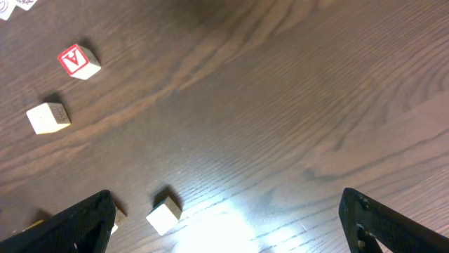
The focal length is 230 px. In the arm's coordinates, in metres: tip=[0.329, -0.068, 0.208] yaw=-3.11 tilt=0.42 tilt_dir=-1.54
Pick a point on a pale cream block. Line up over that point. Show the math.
Pale cream block: at (163, 218)
Going straight down, the gripper lands at: (222, 150)
Error right in the image: about -0.075 m
Error up in the image: about -0.084 m
Image right, in the arm's axes = (cos(yaw), sin(yaw)) = (cos(-3.11), sin(-3.11)) = (-1.000, -0.032)
Image up, in the arm's axes = (-sin(yaw), cos(yaw)) = (0.032, -1.000)
Move = error right * image right + error up * image up = -0.075 * (-1.000, -0.032) + (-0.084) * (0.032, -1.000) = (0.072, 0.086) m
New position = tip + move = (0.329, -0.068) + (0.072, 0.086) = (0.401, 0.018) m
Length of the move = sqrt(0.072^2 + 0.086^2) = 0.112 m
Already lined up (within 0.02 m)? 0.112 >= 0.02, so no
